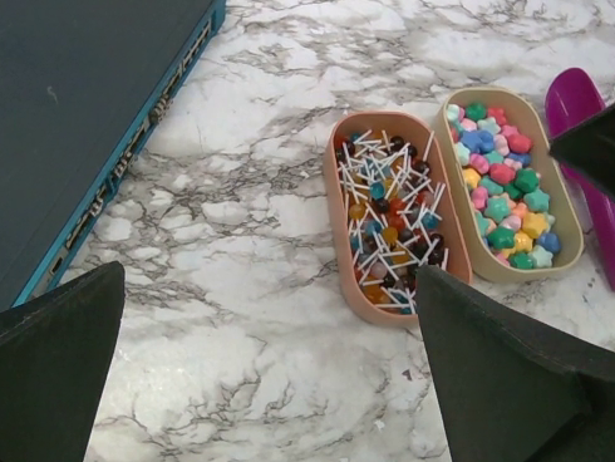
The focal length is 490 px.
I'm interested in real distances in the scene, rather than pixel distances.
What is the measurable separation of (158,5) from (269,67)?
121mm

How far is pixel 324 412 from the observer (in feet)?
1.258

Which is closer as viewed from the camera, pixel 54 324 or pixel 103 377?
pixel 54 324

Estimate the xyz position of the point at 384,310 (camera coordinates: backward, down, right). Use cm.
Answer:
(-41.3, 6.6, 6.4)

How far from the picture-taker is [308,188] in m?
0.455

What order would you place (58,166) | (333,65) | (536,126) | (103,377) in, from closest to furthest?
(103,377) → (58,166) → (536,126) → (333,65)

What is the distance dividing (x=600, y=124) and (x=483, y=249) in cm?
17.0

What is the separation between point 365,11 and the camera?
0.556 meters

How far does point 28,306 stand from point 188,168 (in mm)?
344

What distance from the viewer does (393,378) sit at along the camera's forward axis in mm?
404

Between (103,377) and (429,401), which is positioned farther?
(429,401)

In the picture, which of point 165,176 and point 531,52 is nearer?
point 165,176

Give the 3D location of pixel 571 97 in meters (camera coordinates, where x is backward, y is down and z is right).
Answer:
(-0.508, -0.138, 0.272)

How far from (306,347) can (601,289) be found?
292 mm

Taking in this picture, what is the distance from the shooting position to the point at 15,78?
39.2cm

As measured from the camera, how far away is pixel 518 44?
1.913 ft

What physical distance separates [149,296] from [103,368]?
0.268 meters

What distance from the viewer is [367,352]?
40.8cm

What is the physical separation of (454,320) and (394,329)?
1.024ft

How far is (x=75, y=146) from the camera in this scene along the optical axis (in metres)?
0.380

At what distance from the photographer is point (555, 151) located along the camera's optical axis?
0.290 meters

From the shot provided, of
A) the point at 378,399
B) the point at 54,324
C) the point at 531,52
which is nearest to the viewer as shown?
the point at 54,324

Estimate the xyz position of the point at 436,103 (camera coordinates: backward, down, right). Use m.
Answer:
(-0.523, -0.136, 0.137)
